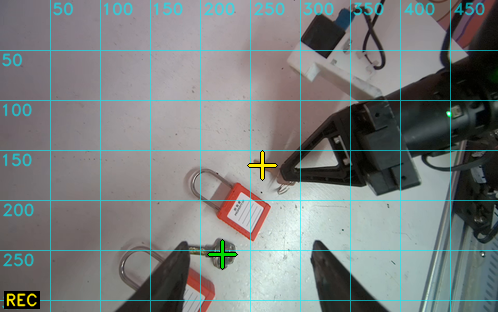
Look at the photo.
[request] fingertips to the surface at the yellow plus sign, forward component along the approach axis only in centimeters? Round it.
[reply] roughly 13 centimeters
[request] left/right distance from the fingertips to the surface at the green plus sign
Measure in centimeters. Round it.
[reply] 3 centimeters to the left
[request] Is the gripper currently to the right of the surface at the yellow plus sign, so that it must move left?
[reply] nope
